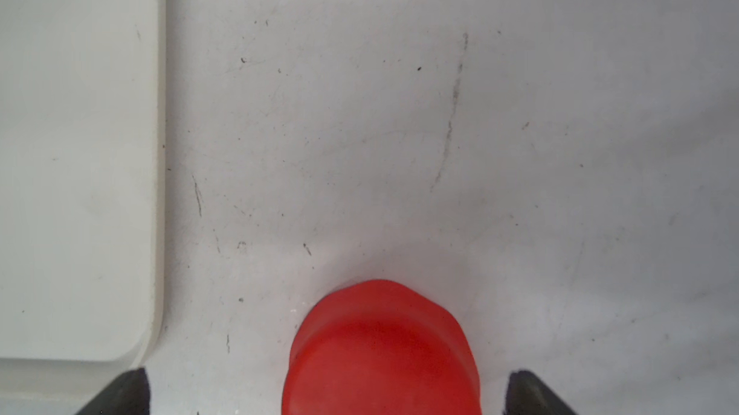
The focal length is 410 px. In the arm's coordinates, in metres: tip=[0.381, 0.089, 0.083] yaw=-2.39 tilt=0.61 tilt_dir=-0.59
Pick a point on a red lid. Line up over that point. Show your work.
Red lid: pixel (379, 402)
Where the gripper would land: (345, 346)
Gap right in the picture ≈ 0.012 m
Gap up in the picture ≈ -0.015 m
Picture right, in the arm's axes = (cos(yaw), sin(yaw)) = (cos(-2.39), sin(-2.39)) = (-0.731, -0.683)
Picture up, in the arm's axes = (-sin(yaw), cos(yaw)) = (0.683, -0.731)
Move = gap right × picture right + gap up × picture up = 0.012 × (-0.731, -0.683) + (-0.015) × (0.683, -0.731) = (-0.019, 0.003) m
Goal = tip + move = (0.381, 0.089) + (-0.019, 0.003) = (0.362, 0.092) m
Distance to move = √((-0.019)² + 0.003²) = 0.019 m
Lined up to begin with (within 0.02 m)? 0.019 < 0.02, so yes
